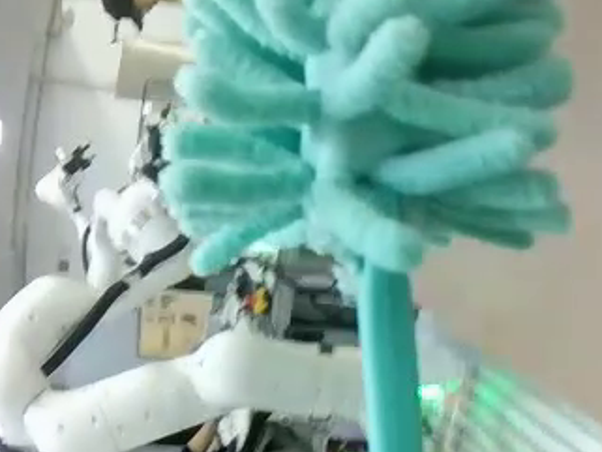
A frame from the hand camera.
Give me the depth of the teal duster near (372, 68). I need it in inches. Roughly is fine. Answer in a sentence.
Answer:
The camera is 4 in from the teal duster near (372, 68).
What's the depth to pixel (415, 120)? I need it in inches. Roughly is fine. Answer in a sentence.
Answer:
Pixel (415, 120) sits about 4 in away.
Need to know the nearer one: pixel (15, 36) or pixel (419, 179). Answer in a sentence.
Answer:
That would be pixel (419, 179).
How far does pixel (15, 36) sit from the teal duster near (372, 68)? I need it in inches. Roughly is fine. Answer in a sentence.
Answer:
They're about 212 in apart.
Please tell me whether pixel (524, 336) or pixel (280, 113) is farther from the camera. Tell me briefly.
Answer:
Pixel (524, 336), by depth.
